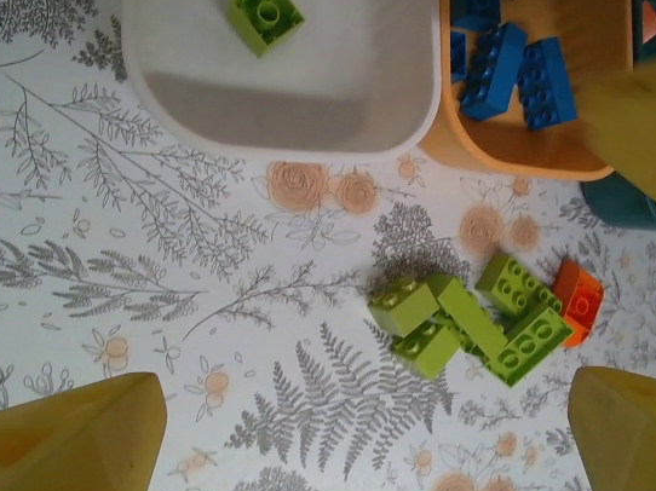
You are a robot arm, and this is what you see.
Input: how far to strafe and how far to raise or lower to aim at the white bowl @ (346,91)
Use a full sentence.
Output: Getting the TCP in line with the white bowl @ (346,91) takes 0.010 m to the left and 0.011 m up.
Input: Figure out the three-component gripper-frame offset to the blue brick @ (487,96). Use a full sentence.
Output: Getting the fingertips onto the blue brick @ (487,96) requires moving 0.085 m to the right, 0.007 m up and 0.255 m forward.
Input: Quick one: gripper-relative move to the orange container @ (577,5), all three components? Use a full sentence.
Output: To land the fingertips on the orange container @ (577,5), translate the gripper 0.171 m to the right, 0.062 m up and 0.338 m forward.
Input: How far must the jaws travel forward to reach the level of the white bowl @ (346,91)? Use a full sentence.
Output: Counting only the direction the gripper points, the white bowl @ (346,91) is ahead of the jaw tips by 0.248 m.
